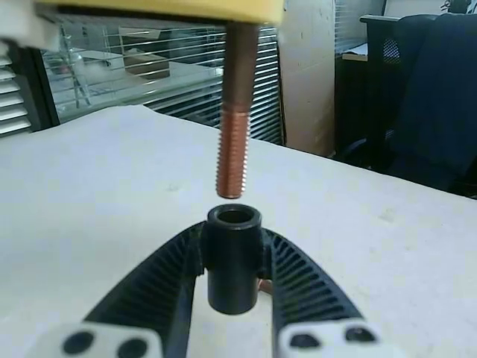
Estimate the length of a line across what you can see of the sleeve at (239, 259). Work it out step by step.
True size ≈ 2.2 cm
Opposite edges: (203, 259), (262, 259)
Size in pixels = 262 - 203 = 59 px
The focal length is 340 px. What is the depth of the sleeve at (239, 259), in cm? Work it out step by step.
Distance = focal length × true size / size in pixels = 340 × 2.2 / 59 = 12.7 cm
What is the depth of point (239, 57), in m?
0.101
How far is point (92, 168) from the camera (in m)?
0.510
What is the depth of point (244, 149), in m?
0.113
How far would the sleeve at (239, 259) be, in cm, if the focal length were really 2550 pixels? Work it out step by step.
Distance = focal length × true size / size in pixels = 2550 × 2.2 / 59 = 95.1 cm
